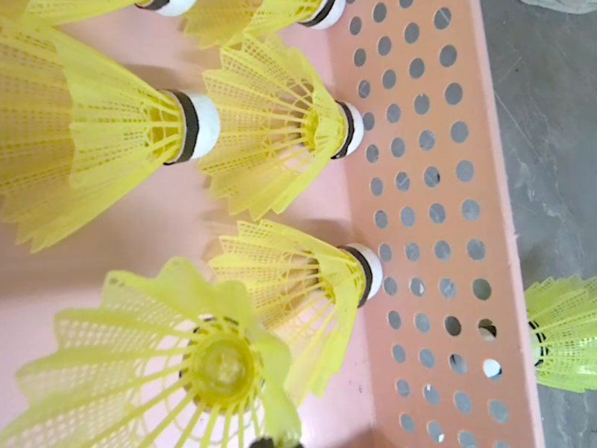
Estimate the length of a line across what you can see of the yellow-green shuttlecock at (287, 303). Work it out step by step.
True size ~ 6.2 cm
Edges: (210, 267), (351, 334)
Apparent size = sqrt((351 - 210)**2 + (334 - 267)**2) = 156 px
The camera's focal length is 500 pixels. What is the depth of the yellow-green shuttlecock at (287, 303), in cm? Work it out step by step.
Distance = focal length * true size / apparent size = 500 * 6.2 / 156 = 19.9 cm
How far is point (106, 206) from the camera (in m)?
0.155
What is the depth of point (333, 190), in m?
0.246
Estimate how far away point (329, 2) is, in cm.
22.7
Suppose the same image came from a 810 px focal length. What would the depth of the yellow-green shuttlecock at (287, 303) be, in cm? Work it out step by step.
Distance = focal length * true size / apparent size = 810 * 6.2 / 156 = 32.2 cm
